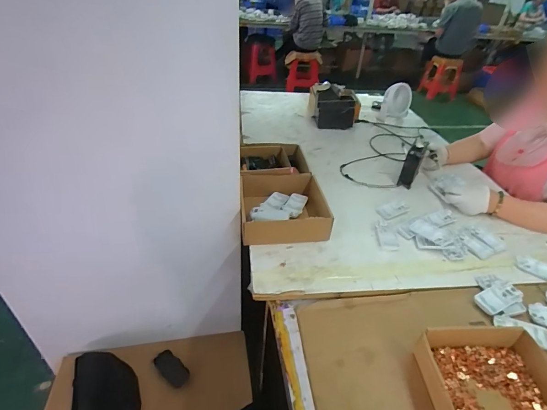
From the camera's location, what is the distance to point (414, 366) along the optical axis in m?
0.553

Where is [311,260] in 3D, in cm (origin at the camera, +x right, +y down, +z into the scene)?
(8.5, 12.0, 71.9)

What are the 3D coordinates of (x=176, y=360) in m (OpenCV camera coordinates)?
(-0.268, 0.432, 0.931)

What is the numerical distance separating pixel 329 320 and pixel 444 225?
425mm

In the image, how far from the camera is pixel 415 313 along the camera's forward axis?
63.2 centimetres

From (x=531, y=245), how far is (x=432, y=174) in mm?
342

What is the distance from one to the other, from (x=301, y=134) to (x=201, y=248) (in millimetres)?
610

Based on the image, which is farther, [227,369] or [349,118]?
[349,118]

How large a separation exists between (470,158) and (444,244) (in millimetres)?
526

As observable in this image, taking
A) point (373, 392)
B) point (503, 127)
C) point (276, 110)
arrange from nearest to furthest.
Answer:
point (373, 392) < point (503, 127) < point (276, 110)

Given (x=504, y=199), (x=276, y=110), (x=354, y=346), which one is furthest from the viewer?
(x=276, y=110)

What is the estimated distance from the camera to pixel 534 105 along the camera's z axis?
997mm

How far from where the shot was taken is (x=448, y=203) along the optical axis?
35.23 inches

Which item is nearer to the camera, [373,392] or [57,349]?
[373,392]

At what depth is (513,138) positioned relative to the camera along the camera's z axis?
0.997 m

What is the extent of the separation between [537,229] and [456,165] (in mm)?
335

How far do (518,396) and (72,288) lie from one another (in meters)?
0.934

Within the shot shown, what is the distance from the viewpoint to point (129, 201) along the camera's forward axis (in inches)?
29.38

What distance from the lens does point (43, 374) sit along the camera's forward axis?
1167 millimetres

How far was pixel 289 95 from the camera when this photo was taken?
1535mm

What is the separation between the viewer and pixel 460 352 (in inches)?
21.73

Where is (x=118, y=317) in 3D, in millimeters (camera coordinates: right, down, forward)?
(-411, 297, 887)

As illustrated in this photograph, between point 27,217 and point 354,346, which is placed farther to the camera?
point 27,217
